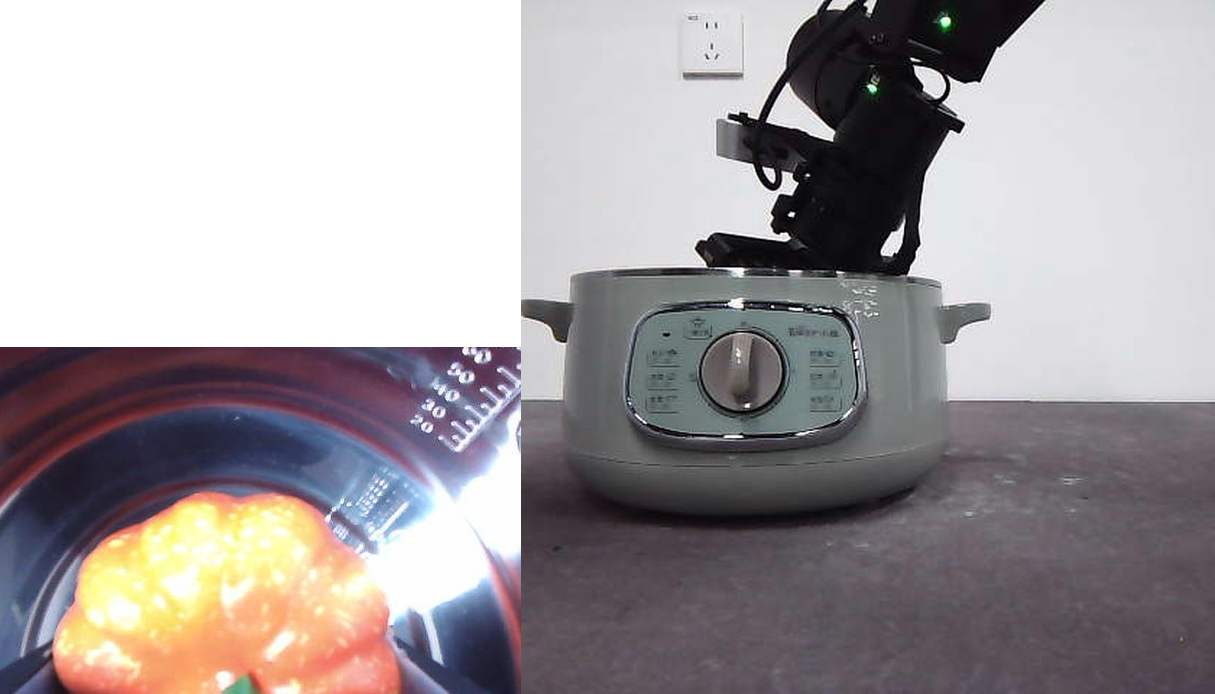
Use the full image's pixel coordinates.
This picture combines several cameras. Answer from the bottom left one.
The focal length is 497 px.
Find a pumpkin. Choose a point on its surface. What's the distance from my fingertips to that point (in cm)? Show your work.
Where the fingertips would meet: pixel (227, 645), depth ~ 13.4 cm
Pumpkin: pixel (225, 644), depth ~ 10.7 cm
Ahead = object depth - fingertip depth = 10.7 - 13.4 = -2.7 cm
Right of the fingertips ~ 0.0 cm
Down from the fingertips ~ -0.5 cm
Total distance = sqrt(ahead**2 + right**2 + down**2) = sqrt((-2.7)**2 + 0.0**2 + (-0.5)**2) = 2.7 cm
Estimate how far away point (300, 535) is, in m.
0.113
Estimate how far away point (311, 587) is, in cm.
11.2
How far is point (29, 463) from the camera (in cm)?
15.8
